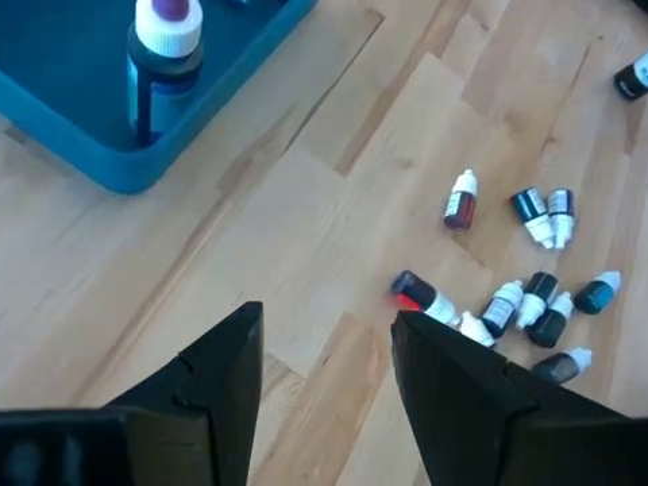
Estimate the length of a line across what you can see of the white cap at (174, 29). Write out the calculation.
Physical size ≈ 2.7 cm
Edges: (135, 29), (200, 29)
Apparent size = 200 − 135 = 65 px
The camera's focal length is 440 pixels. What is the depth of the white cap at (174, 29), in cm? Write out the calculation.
Depth = focal length × physical size / apparent size = 440 × 2.7 / 65 = 18.3 cm
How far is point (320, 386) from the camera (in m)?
0.252
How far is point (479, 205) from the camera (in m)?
0.333
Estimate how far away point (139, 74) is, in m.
0.203
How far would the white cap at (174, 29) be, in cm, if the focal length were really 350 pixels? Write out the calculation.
Depth = focal length × physical size / apparent size = 350 × 2.7 / 65 = 14.5 cm
